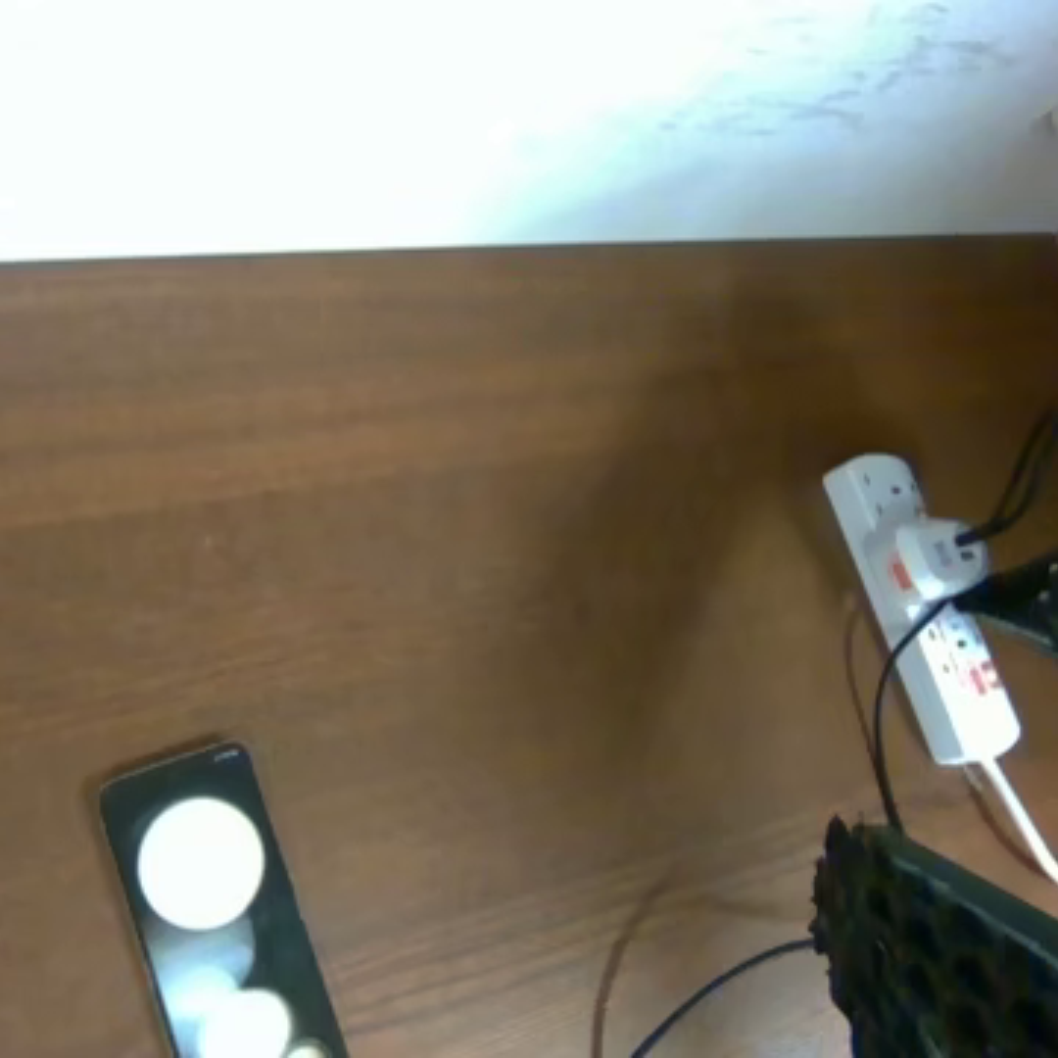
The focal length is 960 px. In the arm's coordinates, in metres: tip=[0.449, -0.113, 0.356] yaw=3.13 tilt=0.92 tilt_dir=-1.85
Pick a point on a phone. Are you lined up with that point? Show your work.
Phone: pixel (227, 950)
Where the gripper would land if lowered vertically: (108, 930)
Offset right in the image ≈ 0.052 m
Offset up in the image ≈ -0.007 m
Image right, in the arm's axes = (cos(yaw), sin(yaw)) = (cos(3.13), sin(3.13)) = (-1.000, 0.012)
Image up, in the arm's axes = (-sin(yaw), cos(yaw)) = (-0.012, -1.000)
Move = offset right × image right + offset up × image up = 0.052 × (-1.000, 0.012) + (-0.007) × (-0.012, -1.000) = (-0.052, 0.008) m
Target = tip + move = (0.449, -0.113) + (-0.052, 0.008) = (0.397, -0.105) m
Length of the move = √((-0.052)² + 0.008²) = 0.053 m
Lined up (within 0.02 m)? 0.053 ≥ 0.02, so no
